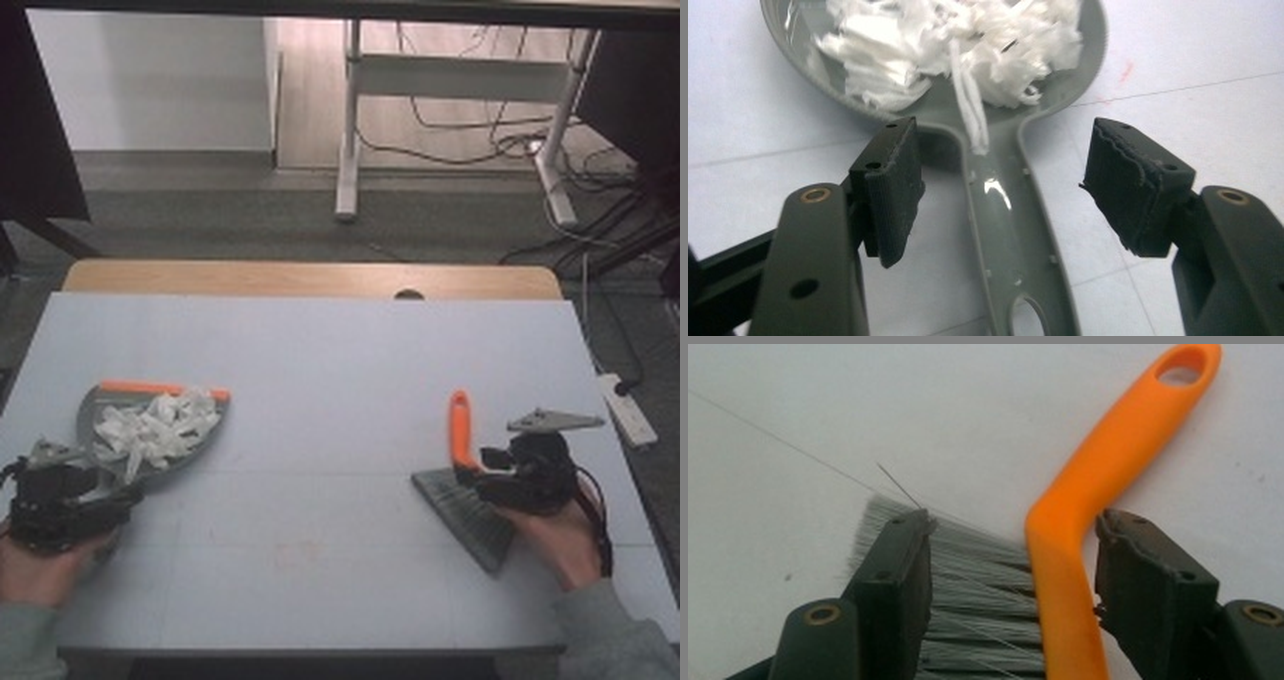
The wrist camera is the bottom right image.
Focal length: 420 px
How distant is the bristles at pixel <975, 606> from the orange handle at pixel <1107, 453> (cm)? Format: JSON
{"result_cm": 7}
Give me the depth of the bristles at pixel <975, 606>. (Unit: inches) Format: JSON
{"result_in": 5}
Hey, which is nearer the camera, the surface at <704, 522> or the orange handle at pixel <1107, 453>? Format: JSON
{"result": "orange handle at pixel <1107, 453>"}
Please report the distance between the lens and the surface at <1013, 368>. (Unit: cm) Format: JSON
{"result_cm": 19}
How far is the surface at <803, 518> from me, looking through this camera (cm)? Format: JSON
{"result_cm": 17}
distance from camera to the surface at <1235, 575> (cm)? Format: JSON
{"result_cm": 13}
